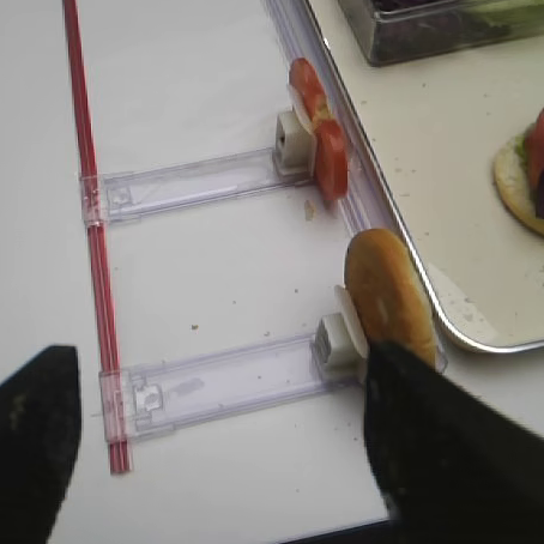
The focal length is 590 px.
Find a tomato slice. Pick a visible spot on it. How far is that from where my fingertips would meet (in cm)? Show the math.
Where the fingertips would meet: pixel (224, 384), depth ≈ 12.1 cm
Tomato slice: pixel (331, 165), depth ≈ 34.0 cm
Forward = object depth − fingertip depth = 34.0 − 12.1 = 21.9 cm
Right of the fingertips ≈ 6.4 cm
Down from the fingertips ≈ -7.6 cm
Total distance = √(forward² + right² + down²) = √(21.9² + 6.4² + (-7.6)²) = 24.0 cm
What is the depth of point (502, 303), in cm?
34.1
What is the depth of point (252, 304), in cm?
35.1
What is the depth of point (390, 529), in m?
0.289
